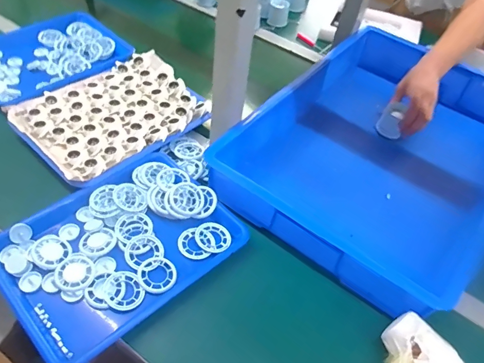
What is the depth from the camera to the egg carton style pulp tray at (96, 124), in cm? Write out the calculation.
Edge pixels: (7, 118), (209, 106)
Physical size parallel to the image plane ≈ 39.8 cm
Apparent size = √((209 − 7)² + (118 − 106)²) = 202 px
Focal length ≈ 390 px
Distance = focal length × physical size ÷ apparent size = 390 × 39.8 ÷ 202 = 76.8 cm
